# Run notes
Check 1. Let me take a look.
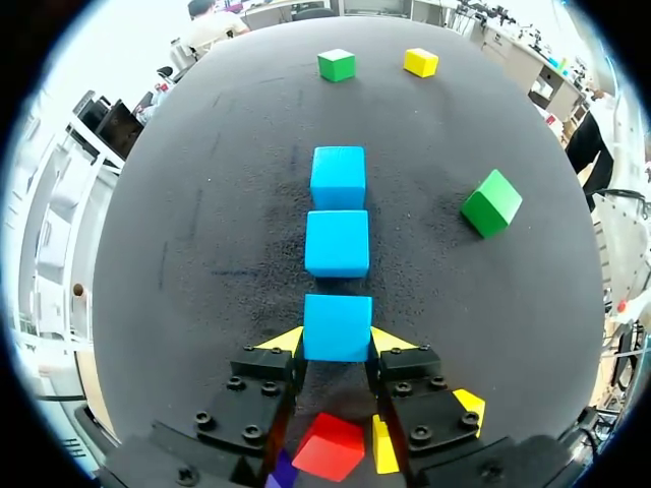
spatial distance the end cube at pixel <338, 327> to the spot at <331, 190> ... 7.0 cm
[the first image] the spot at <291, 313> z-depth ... 12.3 cm
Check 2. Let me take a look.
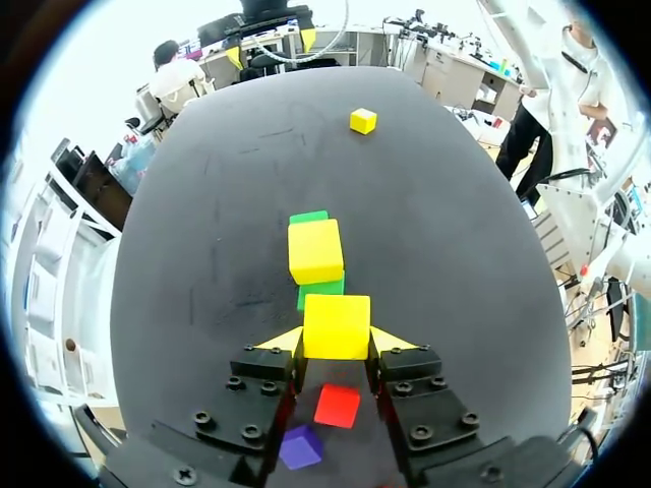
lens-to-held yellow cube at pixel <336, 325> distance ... 10.0 cm
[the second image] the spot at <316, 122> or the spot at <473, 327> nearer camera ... the spot at <473, 327>
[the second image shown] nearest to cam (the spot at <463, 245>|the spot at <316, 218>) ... the spot at <316, 218>
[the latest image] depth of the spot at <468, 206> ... 24.9 cm
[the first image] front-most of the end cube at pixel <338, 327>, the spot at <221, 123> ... the end cube at pixel <338, 327>
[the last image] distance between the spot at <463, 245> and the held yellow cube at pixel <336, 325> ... 20.0 cm
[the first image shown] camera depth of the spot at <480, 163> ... 14.5 cm
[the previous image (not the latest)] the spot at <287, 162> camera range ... 15.4 cm
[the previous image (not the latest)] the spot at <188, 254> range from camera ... 13.8 cm
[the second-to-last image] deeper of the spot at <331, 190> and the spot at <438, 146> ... the spot at <438, 146>
